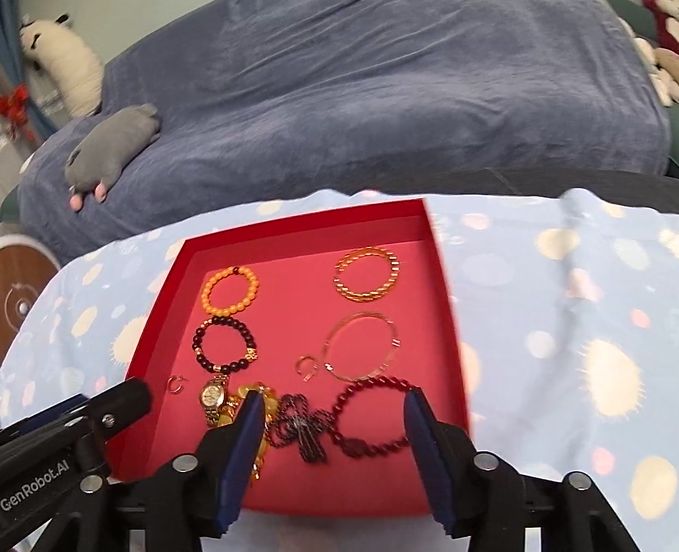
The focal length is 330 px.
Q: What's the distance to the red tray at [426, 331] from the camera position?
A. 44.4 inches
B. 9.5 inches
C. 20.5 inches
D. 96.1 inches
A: B
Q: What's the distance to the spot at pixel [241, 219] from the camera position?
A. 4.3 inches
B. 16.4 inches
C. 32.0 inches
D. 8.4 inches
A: B
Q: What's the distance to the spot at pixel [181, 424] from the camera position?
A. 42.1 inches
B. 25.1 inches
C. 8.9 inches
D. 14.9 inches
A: C
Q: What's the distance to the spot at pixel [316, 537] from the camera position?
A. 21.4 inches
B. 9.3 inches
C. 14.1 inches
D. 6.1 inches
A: D
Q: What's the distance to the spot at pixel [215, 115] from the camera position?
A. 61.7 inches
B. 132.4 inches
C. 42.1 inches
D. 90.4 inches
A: C
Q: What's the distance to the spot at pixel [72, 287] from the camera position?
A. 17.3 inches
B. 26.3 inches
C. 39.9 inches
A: A
